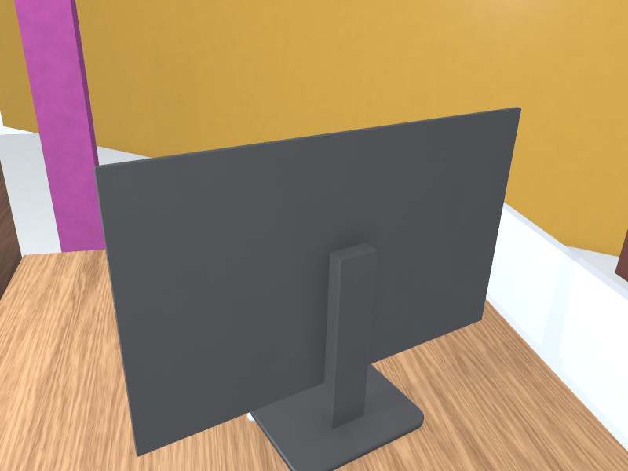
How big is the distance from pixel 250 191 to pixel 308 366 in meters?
0.278

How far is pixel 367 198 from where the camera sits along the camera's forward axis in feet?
2.266

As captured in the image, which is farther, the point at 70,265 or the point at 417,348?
the point at 70,265

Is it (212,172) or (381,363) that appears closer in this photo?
(212,172)

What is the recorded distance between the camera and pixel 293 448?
754 millimetres

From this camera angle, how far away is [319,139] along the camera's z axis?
61.8 cm

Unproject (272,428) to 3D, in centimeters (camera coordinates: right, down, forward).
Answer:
(-5.8, 27.2, 78.6)

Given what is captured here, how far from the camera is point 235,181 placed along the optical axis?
583 mm

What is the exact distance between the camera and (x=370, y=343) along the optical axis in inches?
31.55

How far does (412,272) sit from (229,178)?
0.331 m

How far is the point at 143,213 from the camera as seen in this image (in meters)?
0.542

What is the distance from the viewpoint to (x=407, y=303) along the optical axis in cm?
81.1

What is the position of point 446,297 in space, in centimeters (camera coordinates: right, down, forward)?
(20.3, 9.4, 85.5)

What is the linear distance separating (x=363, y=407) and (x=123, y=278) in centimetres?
41.5

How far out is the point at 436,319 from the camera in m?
0.865

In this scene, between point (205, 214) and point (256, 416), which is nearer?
point (205, 214)

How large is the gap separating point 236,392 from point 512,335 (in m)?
0.566
